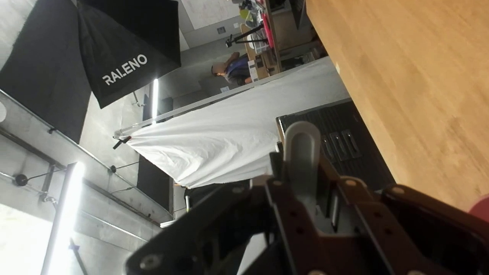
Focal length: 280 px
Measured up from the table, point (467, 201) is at 0.0cm.
